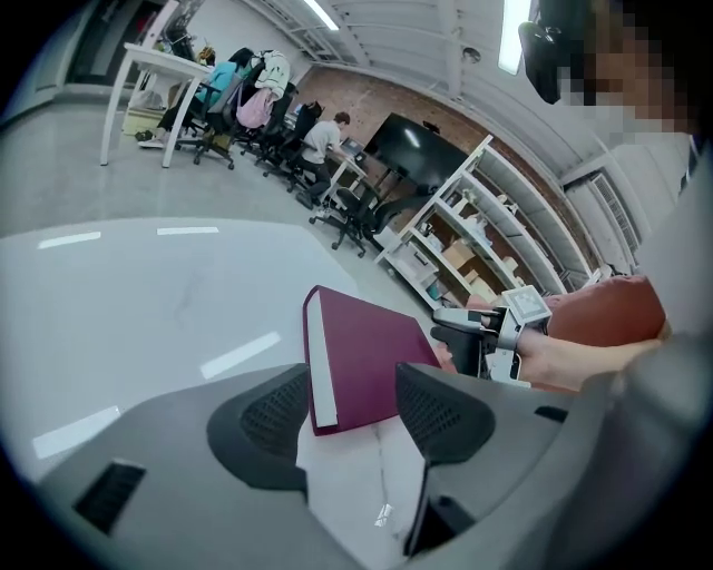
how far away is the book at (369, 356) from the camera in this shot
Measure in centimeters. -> Roughly 18.0 centimeters from the viewpoint.
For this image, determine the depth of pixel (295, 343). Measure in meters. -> Approximately 0.186 meters.
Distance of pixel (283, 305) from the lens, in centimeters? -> Pixel (283, 305) sits about 21.2 centimeters away.
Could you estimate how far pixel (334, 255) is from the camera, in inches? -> 59.0 inches, roughly.
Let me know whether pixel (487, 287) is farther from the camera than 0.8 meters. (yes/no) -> yes
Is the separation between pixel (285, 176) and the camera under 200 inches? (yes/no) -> yes
